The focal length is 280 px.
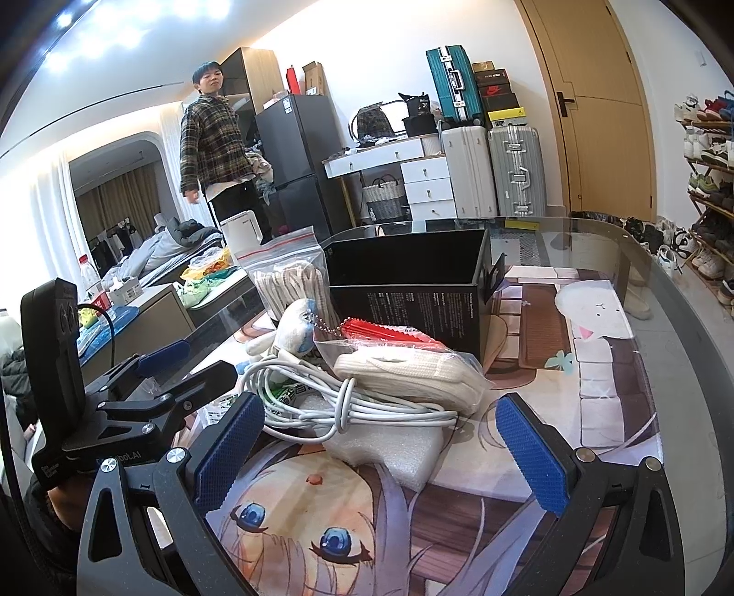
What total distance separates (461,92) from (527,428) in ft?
6.667

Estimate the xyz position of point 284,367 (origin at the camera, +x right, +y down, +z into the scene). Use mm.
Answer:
(-55, 29, 154)

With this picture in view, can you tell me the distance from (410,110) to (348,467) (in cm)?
212.5

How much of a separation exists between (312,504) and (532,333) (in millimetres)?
210

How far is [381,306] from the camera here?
195mm

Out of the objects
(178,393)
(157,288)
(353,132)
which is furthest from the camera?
(353,132)

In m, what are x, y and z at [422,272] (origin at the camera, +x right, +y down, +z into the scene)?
(0.045, -0.049, 0.298)

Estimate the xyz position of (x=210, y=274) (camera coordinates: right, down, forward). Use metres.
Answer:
(-0.786, -0.201, 1.127)

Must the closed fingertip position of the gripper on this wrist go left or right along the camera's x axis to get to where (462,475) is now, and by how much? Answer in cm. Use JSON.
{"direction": "right", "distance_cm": 4.4}

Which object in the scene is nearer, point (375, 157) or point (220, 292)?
point (220, 292)

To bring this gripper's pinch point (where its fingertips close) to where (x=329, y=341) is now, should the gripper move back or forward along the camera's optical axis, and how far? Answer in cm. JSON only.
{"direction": "forward", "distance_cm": 2.3}

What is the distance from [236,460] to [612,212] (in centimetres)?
264.8

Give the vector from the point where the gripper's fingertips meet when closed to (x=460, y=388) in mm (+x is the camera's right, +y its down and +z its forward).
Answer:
(39, -2, 5)

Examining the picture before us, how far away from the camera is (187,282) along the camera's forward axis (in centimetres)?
84.2

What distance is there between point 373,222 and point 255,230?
132.7 centimetres

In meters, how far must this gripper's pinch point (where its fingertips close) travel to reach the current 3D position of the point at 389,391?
0.016

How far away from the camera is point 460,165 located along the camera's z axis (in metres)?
1.635

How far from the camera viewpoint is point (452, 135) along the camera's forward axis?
1.529 meters

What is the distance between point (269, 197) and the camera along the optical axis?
248.5cm

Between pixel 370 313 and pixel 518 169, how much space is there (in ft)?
5.907

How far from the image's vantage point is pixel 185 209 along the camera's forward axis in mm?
2771

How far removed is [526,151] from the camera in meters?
1.367

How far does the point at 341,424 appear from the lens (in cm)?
13.5

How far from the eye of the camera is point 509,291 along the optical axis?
281 millimetres

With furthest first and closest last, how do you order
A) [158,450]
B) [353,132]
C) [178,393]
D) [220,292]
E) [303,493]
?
[353,132]
[220,292]
[303,493]
[178,393]
[158,450]

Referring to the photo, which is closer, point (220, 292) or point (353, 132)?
point (220, 292)

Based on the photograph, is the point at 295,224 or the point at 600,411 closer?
the point at 600,411
